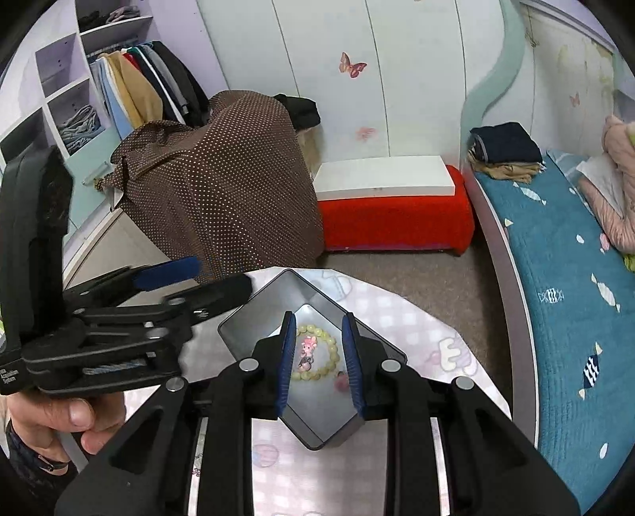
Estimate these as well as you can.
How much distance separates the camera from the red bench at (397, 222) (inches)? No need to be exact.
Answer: 40 inches
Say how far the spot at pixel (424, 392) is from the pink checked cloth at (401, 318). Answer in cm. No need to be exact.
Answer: 19 centimeters
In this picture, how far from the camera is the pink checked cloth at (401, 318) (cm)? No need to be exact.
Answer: 24 centimeters
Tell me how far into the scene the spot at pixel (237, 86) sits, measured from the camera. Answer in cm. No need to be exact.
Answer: 98 centimeters
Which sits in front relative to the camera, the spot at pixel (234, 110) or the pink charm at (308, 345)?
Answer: The pink charm at (308, 345)
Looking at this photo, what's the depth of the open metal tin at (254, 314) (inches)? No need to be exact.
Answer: 9 inches
